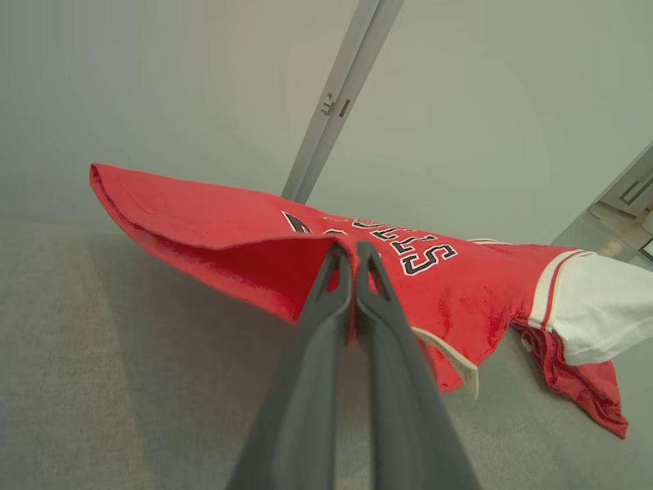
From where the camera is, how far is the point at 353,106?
1.935 feet

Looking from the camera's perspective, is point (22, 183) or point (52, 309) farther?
point (22, 183)

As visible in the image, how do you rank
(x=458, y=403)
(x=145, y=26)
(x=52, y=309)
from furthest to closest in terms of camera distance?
(x=145, y=26), (x=458, y=403), (x=52, y=309)

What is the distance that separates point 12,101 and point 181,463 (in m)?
0.53

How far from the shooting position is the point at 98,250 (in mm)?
304

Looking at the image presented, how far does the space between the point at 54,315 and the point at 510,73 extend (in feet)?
2.58

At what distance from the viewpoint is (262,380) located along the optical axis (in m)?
0.27

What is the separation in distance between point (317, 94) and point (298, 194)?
0.21 meters

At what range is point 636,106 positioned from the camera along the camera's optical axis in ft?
2.54

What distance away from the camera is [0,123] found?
451 millimetres

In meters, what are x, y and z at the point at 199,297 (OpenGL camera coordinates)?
(-0.115, -0.047, -0.305)

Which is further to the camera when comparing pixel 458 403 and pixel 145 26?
pixel 145 26

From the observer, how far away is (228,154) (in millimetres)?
574

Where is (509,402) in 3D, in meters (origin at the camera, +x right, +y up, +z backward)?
(0.203, -0.175, -0.360)

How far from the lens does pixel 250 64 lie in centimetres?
48.7

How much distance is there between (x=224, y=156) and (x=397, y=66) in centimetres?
34.1

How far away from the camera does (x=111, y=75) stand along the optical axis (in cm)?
45.1
